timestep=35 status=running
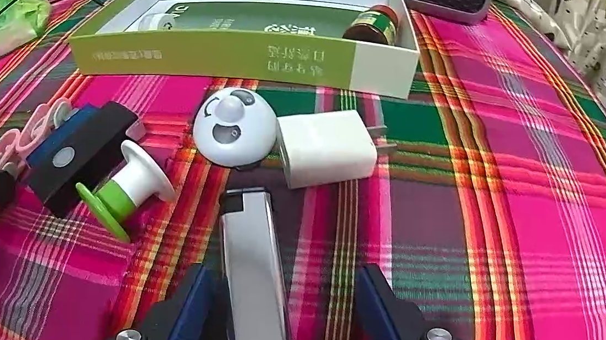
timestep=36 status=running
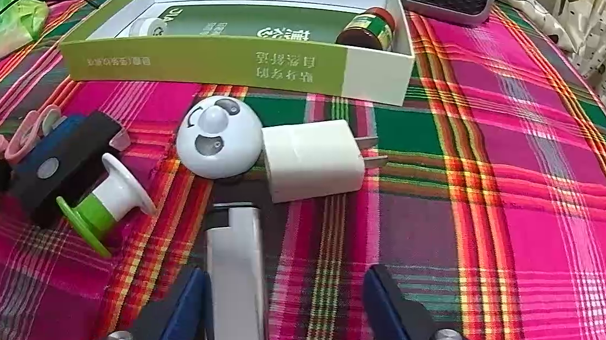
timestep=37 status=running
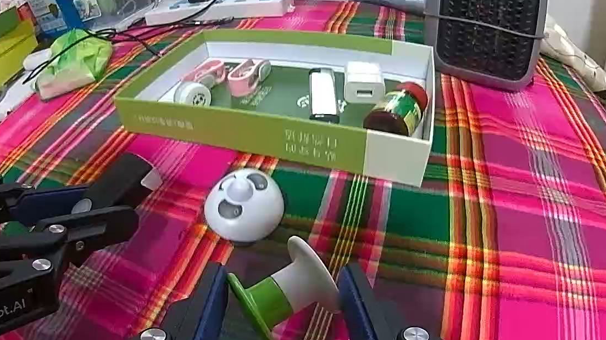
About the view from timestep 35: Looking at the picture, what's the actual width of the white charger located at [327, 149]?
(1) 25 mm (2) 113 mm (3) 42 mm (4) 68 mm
3
